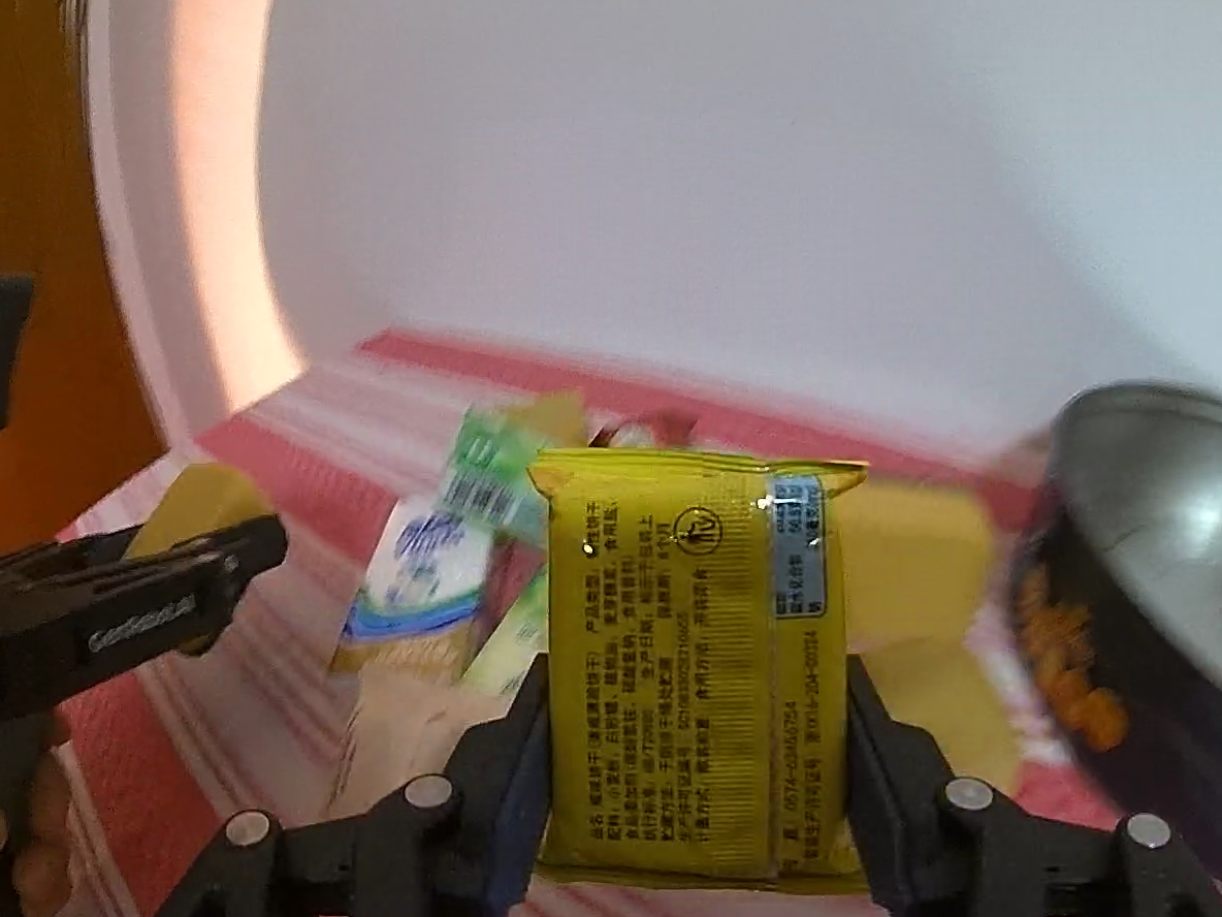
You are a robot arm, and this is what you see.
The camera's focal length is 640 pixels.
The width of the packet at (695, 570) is 5cm.
